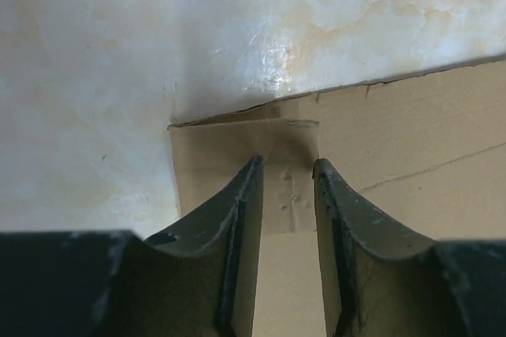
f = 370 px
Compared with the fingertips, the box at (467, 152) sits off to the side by 0.108 meters right.
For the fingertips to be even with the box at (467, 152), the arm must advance 0.052 meters.
